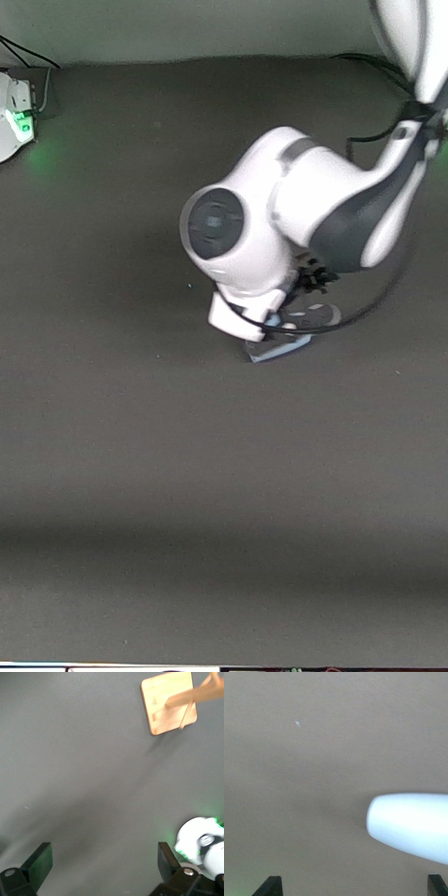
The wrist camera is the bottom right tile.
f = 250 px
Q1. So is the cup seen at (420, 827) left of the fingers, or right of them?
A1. Should be right.

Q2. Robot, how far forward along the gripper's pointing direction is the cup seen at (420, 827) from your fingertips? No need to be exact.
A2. Still 11 centimeters.

